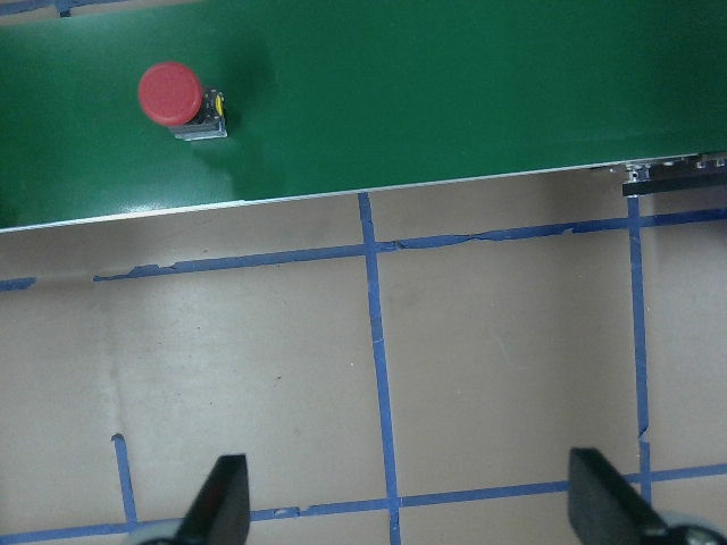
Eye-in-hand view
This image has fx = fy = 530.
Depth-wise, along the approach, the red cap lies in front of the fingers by 7.6 in.
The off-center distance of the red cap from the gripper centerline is 5.4 in left.
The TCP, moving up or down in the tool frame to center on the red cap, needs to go 6.0 in up.
